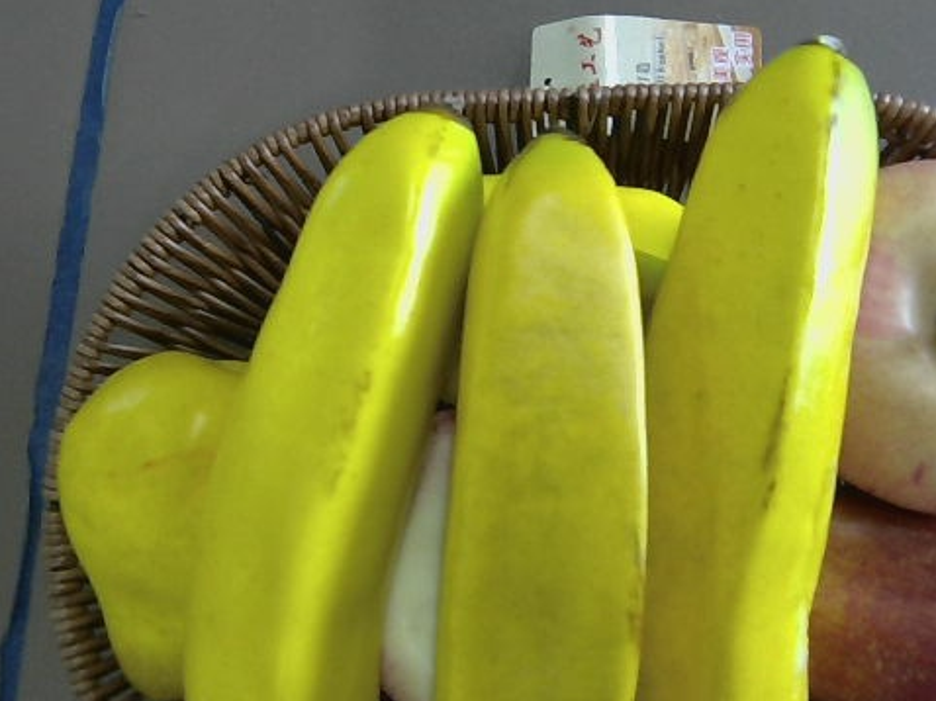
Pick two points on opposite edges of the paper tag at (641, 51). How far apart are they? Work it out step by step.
Actual size ≈ 7.2 cm
Endpoints: (531, 51), (760, 51)
Apparent size = 760 − 531 = 229 px
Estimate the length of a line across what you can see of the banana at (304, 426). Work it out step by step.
Actual size ≈ 4.1 cm
Endpoints: (231, 413), (421, 449)
Apparent size = √((421 − 231)² + (449 − 413)²) = 193 px
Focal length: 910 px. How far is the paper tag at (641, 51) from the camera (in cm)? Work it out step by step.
Distance from the camera = focal length × actual size ÷ apparent size = 910 × 7.2 ÷ 229 = 28.6 cm
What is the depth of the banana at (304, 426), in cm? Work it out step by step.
Distance from the camera = focal length × actual size ÷ apparent size = 910 × 4.1 ÷ 193 = 19.3 cm
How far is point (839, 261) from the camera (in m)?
0.18
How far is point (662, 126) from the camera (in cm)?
25.5
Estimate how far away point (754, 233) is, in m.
0.19
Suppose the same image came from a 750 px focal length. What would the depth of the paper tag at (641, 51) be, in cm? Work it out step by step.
Distance from the camera = focal length × actual size ÷ apparent size = 750 × 7.2 ÷ 229 = 23.6 cm
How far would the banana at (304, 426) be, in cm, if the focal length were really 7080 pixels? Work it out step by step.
Distance from the camera = focal length × actual size ÷ apparent size = 7080 × 4.1 ÷ 193 = 150.4 cm
